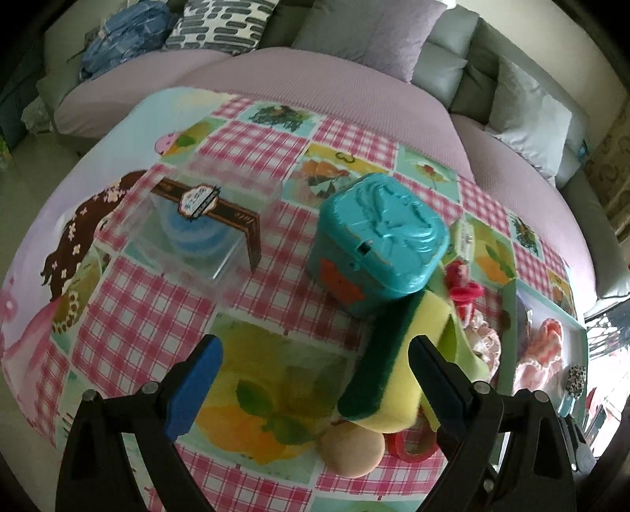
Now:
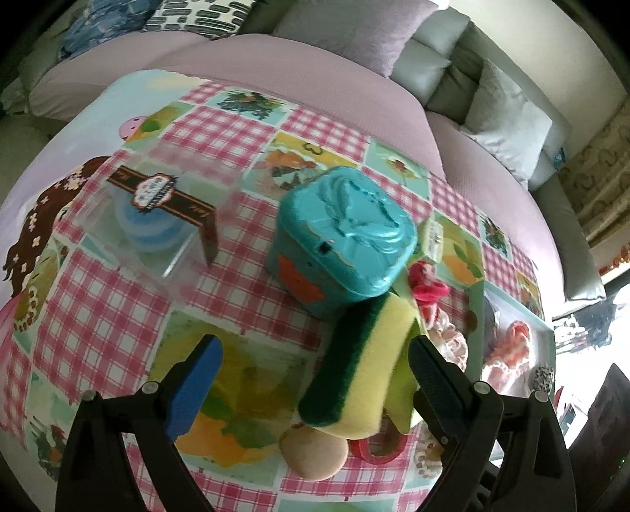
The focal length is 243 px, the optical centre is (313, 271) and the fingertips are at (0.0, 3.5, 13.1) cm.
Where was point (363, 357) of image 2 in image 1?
[400, 353]
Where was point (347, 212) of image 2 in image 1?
[383, 214]
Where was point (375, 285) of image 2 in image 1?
[411, 282]
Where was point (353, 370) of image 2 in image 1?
[392, 365]
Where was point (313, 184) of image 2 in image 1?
[350, 190]
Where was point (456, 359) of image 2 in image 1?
[491, 355]
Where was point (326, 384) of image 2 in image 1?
[363, 382]
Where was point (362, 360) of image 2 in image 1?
[399, 355]
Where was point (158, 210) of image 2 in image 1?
[204, 218]
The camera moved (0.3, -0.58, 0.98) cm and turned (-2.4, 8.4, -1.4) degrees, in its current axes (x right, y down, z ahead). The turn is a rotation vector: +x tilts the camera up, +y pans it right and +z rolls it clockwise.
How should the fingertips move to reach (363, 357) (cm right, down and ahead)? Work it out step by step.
Same point in image 1: (400, 353)
Lens distortion: too large to triangulate
Depth by eye ≈ 12.7 cm
Right of the camera ≈ 2.7 cm
Down from the camera ≈ 4.8 cm
Offset = (right, down, depth) − fingertips = (2.7, 4.8, 12.7) − (0.0, 3.5, 13.1) = (2.7, 1.3, -0.4) cm
Is that point where the fingertips would close? maybe
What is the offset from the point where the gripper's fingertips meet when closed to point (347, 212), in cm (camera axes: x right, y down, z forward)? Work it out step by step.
Same point in image 1: (383, 214)
Lens distortion: small
Corrected for the turn = (383, 214) rotated by (2.4, -8.4, 1.4) degrees = (348, 206)
Parallax in y = 206 − 212 = -6 px, too small to triangulate
Depth by eye ≈ 13.6 cm
Right of the camera = (x − centre x) × depth / focal length = (347 − 313) × 13.6 / 243 = 1.9 cm
Down from the camera = (y − centre y) × depth / focal length = (212 − 271) × 13.6 / 243 = -3.3 cm
Offset = (right, down, depth) − fingertips = (1.9, -3.3, 13.6) − (0.0, 3.5, 13.1) = (1.9, -6.8, 0.5) cm
Is that point where the fingertips would close? no
